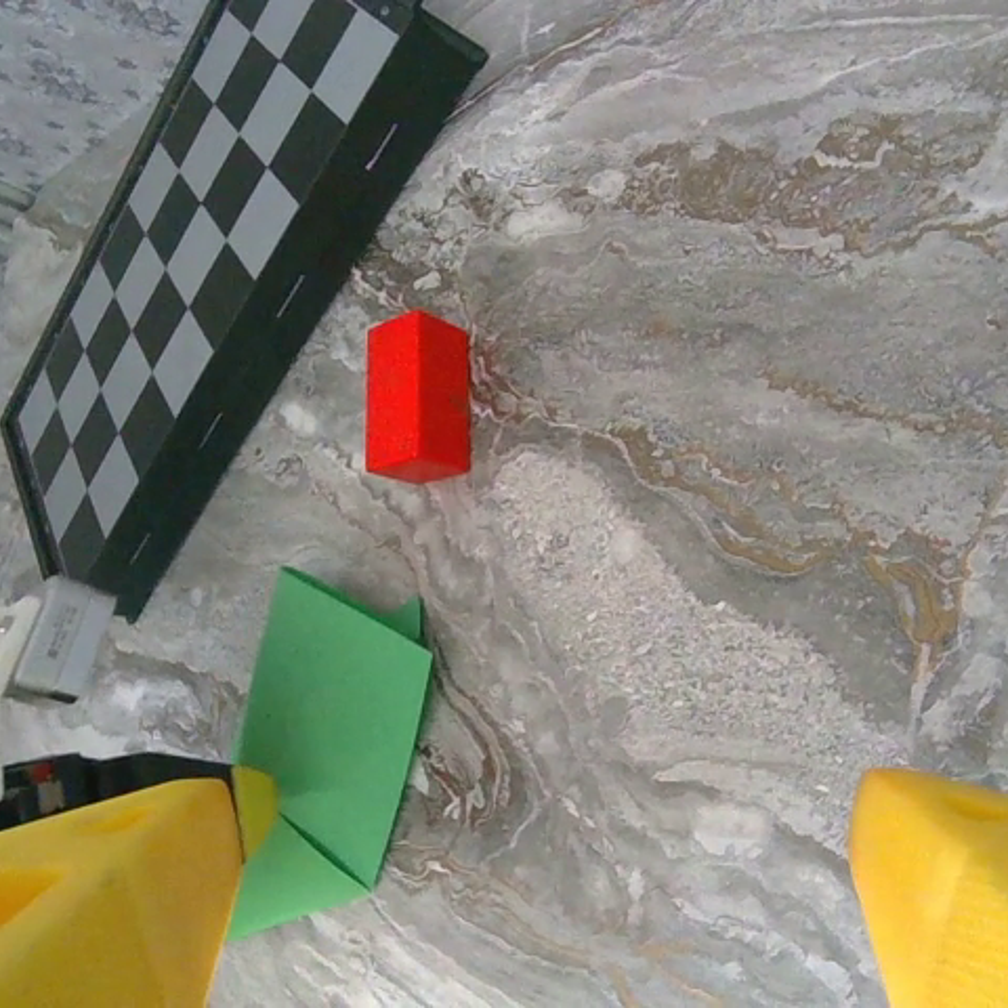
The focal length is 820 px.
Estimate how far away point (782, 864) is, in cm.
22.6
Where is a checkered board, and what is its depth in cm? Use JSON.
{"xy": [303, 106], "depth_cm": 36.8}
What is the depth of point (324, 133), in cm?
35.3
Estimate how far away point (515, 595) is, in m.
0.299
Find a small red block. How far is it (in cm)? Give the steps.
Location: (418, 442)
Edges: (368, 396), (469, 396)
Apparent size = 469 - 368 = 101 px
Real size ≈ 3.9 cm
Distance = focal length * real size / apparent size = 820 * 3.9 / 101 = 31.7 cm
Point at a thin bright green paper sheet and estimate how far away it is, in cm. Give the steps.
Location: (345, 670)
Edges: (284, 919), (359, 605)
Apparent size = sqrt((359 - 284)^2 + (919 - 605)^2) = 323 px
Real size ≈ 13.2 cm
Distance = focal length * real size / apparent size = 820 * 13.2 / 323 = 33.5 cm
